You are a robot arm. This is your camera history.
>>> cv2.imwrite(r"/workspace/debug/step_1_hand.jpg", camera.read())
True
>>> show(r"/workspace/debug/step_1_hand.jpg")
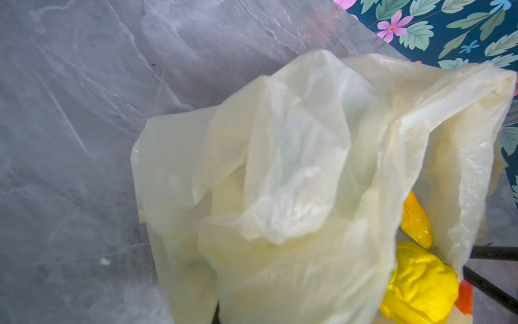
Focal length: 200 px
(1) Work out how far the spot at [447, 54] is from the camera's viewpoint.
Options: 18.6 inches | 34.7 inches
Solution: 18.6 inches
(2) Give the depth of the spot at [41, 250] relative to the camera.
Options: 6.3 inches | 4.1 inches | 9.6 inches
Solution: 4.1 inches
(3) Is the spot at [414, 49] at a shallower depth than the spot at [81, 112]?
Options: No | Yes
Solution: No
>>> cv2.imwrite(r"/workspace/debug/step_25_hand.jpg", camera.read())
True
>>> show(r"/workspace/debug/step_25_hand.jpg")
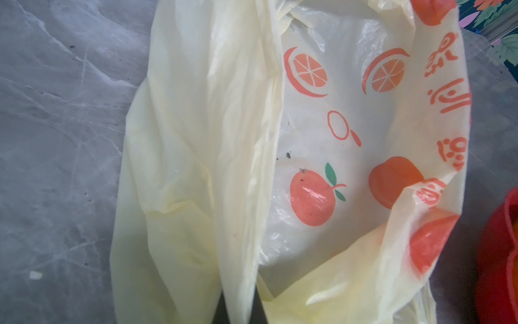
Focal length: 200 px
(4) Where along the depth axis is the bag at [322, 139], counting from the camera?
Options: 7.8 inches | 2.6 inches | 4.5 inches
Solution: 7.8 inches
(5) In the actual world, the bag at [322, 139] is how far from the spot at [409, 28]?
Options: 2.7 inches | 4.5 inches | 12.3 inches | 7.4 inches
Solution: 4.5 inches
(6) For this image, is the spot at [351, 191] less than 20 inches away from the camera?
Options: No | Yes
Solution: Yes
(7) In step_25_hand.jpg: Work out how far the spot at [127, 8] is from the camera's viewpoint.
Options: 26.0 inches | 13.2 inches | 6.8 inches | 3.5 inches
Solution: 6.8 inches
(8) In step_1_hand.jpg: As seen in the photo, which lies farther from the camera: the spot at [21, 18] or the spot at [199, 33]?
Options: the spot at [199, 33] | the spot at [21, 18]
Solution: the spot at [199, 33]
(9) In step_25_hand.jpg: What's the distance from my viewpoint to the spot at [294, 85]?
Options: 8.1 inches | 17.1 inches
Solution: 8.1 inches
